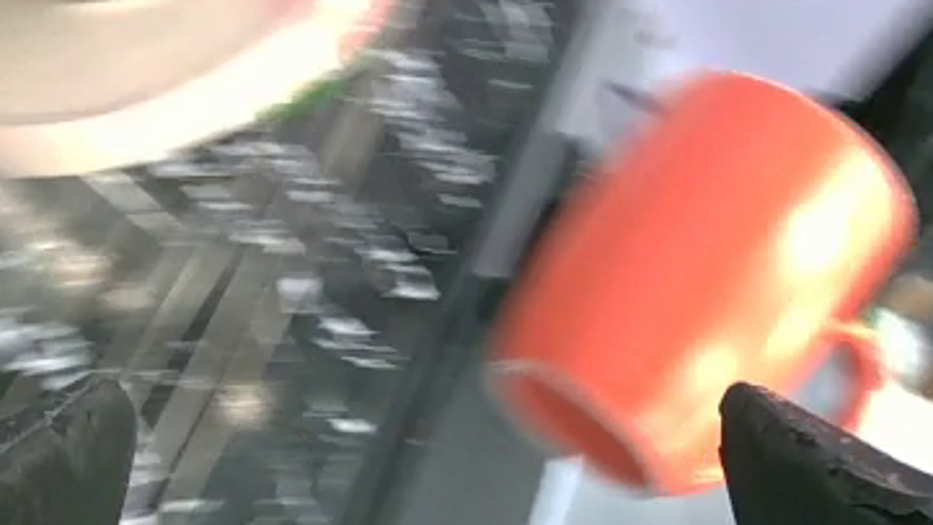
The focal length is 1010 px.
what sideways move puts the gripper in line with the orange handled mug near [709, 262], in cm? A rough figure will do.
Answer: 7 centimeters to the right, roughly.
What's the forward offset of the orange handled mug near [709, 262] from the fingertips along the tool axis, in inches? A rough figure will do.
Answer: Looks like 4 inches.
